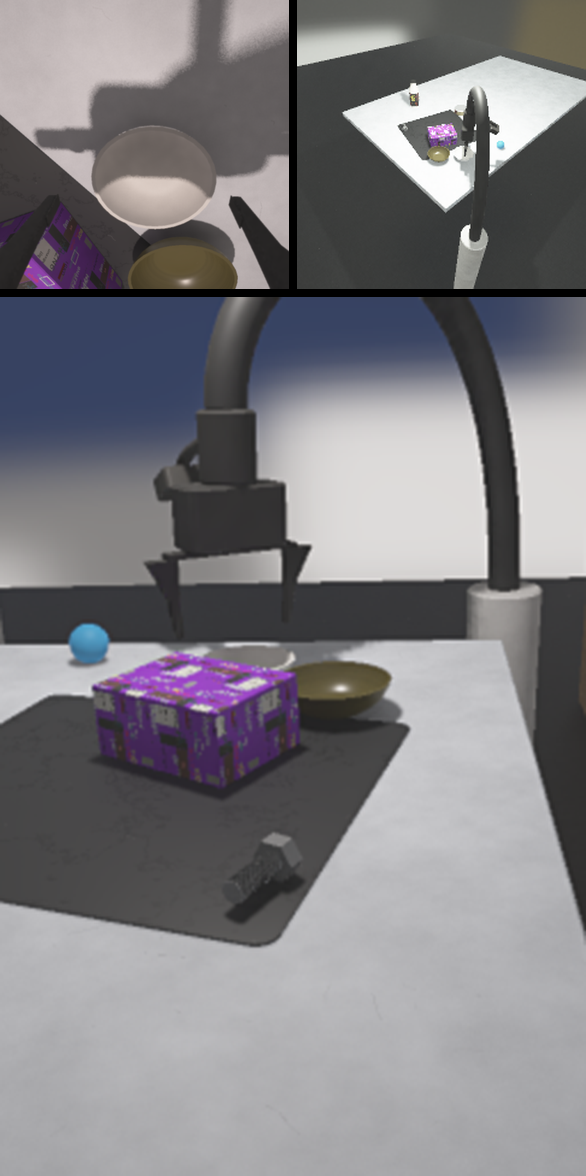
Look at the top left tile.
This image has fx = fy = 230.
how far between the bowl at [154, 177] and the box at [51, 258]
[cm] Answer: roughly 10.6 cm
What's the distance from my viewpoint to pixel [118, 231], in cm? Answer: roughly 24.1 cm
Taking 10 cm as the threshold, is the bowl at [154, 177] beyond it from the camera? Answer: yes
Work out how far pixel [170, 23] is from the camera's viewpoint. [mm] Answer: roughly 154 mm
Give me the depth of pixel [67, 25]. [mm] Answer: roughly 157 mm
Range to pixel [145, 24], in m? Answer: roughly 0.155 m
